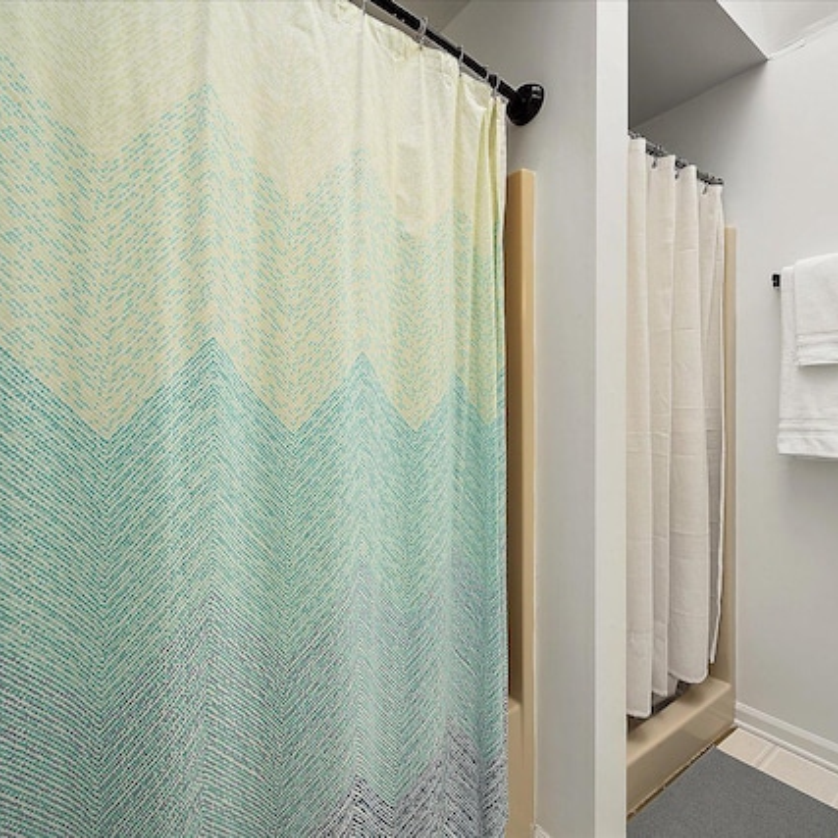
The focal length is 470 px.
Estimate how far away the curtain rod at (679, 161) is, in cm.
156.9
